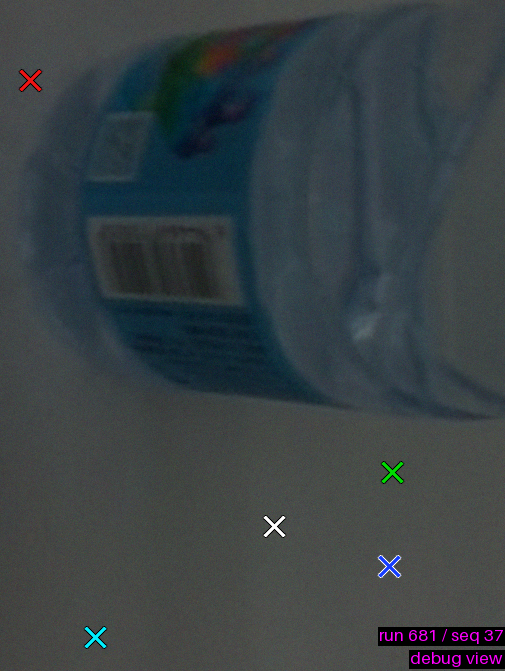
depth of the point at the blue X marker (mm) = 342
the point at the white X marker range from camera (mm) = 309
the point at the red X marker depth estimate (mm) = 252
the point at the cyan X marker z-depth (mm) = 276
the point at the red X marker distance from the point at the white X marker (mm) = 118
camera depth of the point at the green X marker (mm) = 338
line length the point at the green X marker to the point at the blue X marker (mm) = 25
